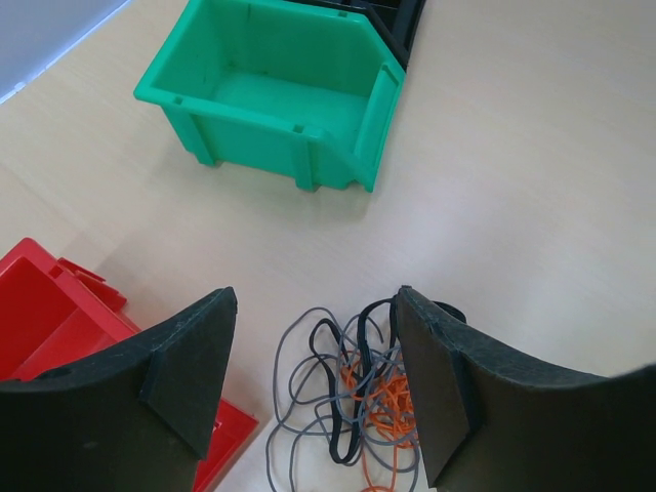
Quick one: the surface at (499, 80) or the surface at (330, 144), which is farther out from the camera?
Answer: surface at (499, 80)
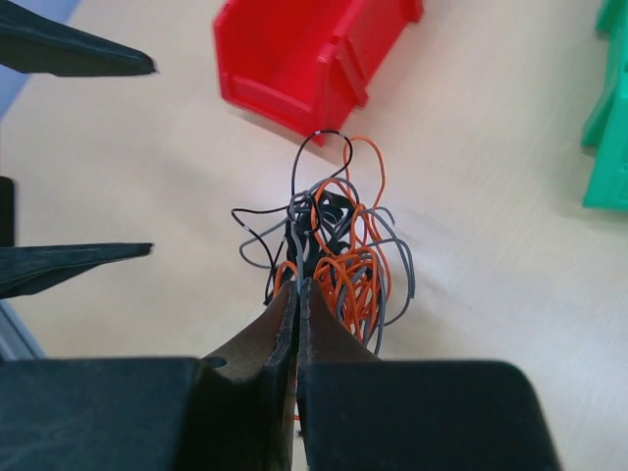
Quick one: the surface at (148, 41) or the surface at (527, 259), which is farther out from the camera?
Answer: surface at (148, 41)
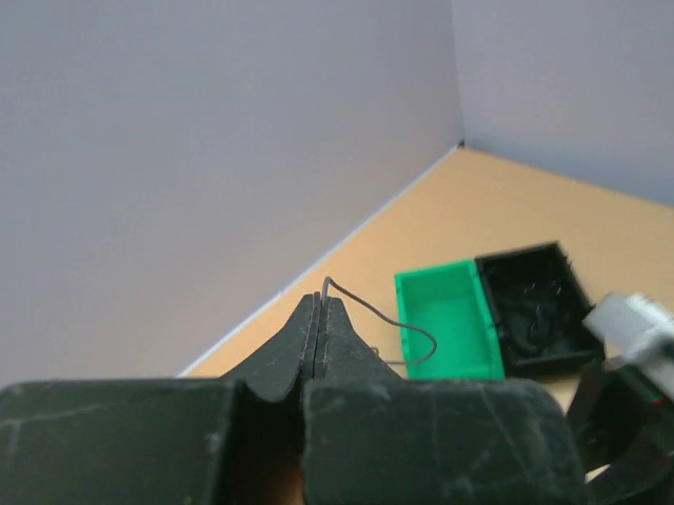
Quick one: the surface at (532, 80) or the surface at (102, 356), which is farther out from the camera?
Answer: surface at (532, 80)
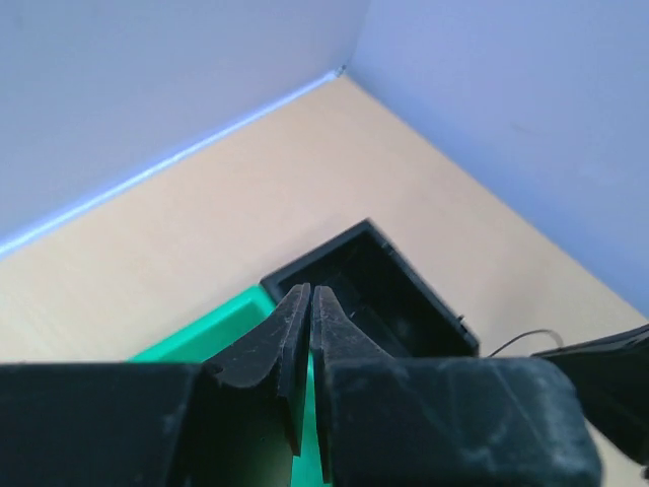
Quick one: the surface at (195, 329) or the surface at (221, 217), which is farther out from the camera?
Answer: surface at (221, 217)
